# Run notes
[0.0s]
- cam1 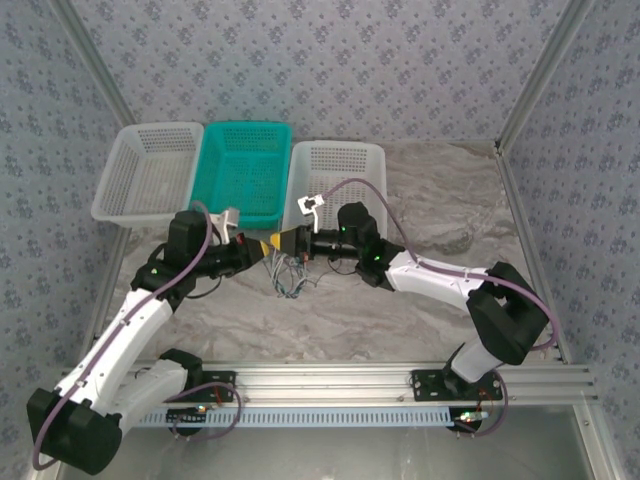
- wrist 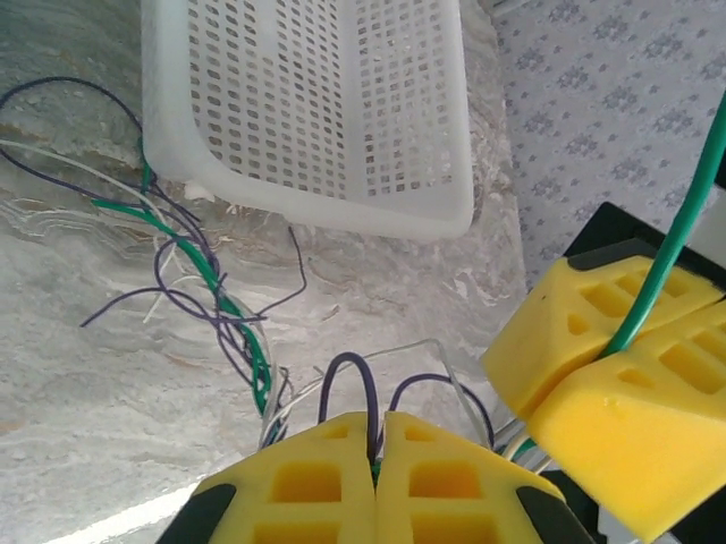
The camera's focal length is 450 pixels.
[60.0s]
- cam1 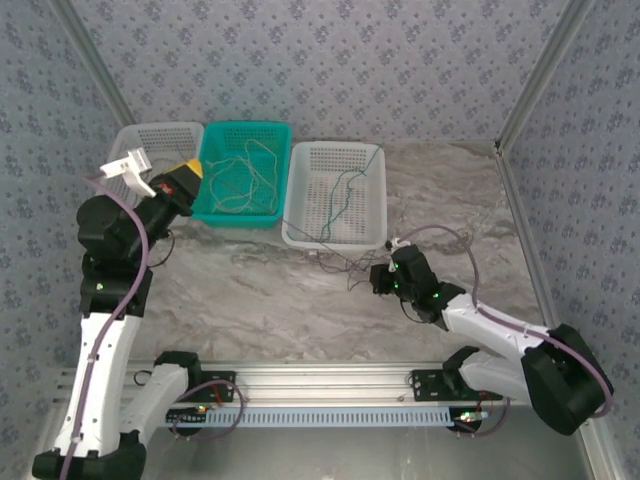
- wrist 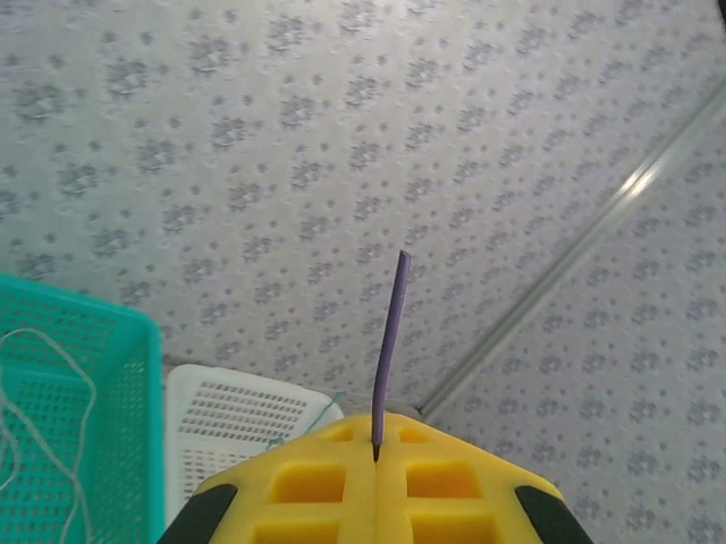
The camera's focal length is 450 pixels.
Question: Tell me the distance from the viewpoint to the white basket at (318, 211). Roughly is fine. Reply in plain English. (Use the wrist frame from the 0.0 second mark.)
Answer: I'd estimate 228 mm.

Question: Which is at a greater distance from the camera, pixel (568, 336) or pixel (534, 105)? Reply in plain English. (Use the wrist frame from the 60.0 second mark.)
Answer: It would be pixel (568, 336).

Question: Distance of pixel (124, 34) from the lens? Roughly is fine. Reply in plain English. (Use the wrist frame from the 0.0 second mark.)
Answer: 265 mm or so.

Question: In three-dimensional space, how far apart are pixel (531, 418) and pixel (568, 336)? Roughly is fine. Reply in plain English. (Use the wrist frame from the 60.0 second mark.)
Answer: My estimate is 186 mm.

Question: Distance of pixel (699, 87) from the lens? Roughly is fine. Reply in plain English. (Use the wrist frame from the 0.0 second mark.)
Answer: 639 mm, roughly.

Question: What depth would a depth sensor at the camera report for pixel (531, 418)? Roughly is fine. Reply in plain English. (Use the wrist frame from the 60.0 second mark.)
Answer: It's 908 mm away.

